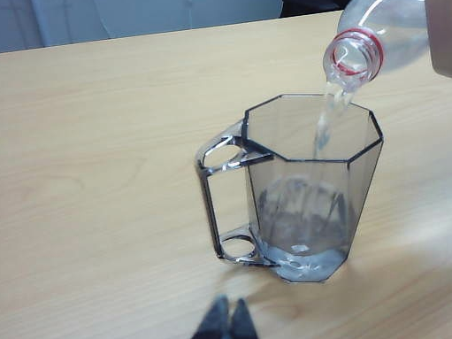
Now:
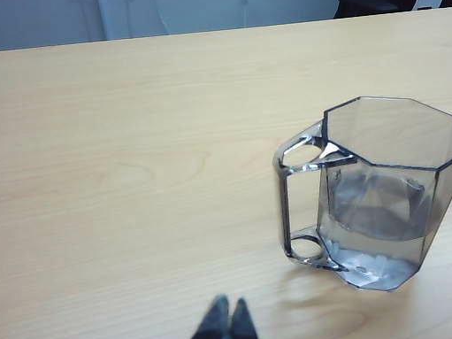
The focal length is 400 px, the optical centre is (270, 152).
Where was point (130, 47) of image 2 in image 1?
[62, 54]
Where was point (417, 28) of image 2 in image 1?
hidden
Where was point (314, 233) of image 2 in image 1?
[247, 232]
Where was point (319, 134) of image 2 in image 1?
[239, 134]
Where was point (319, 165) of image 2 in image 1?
[241, 163]
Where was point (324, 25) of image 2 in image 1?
[264, 25]
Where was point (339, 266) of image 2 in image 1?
[271, 263]
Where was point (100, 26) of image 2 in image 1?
[37, 33]
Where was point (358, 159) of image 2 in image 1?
[275, 156]
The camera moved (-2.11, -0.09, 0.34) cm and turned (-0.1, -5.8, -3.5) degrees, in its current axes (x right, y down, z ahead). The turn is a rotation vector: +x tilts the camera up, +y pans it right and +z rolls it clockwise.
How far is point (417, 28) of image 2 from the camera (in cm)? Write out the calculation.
Match in image 1: hidden, so can't triangulate
Depth ≈ 71.1 cm
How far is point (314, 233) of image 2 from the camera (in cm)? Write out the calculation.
Match in image 1: (247, 232)
Lens distortion: small
With the camera's turn undone = (247, 232) rotated by (0.1, 5.8, 3.5) degrees = (283, 231)
Disparity in x = 283 − 314 = -31 px
Pixels from centre = 283 − 270 = 13 px
Depth = (focal length × move right − pixels from centre × move ahead) / disparity = (400 × (-2.11) − 13 × 0.34) / (-31) = (-844 − 4.42) / (-31) = -848.42 / (-31) = 27.4 cm
